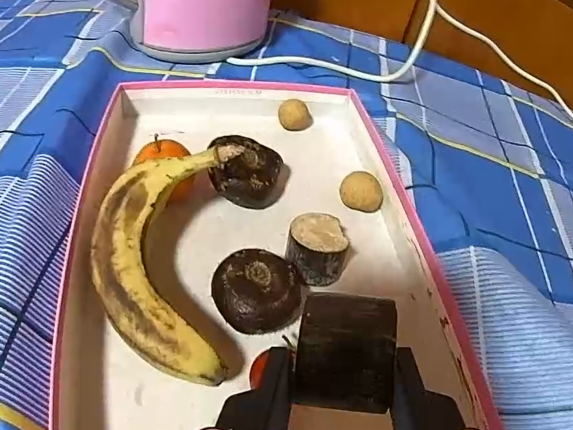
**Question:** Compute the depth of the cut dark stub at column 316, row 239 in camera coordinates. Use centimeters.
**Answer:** 22.0 centimeters

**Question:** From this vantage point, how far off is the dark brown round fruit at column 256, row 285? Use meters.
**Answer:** 0.193 meters

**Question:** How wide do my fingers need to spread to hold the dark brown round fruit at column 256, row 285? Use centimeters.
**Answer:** 4.2 centimeters

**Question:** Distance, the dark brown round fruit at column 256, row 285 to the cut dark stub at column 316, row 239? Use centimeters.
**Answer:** 4.4 centimeters

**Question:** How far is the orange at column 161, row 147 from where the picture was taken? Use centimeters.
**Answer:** 22.3 centimeters

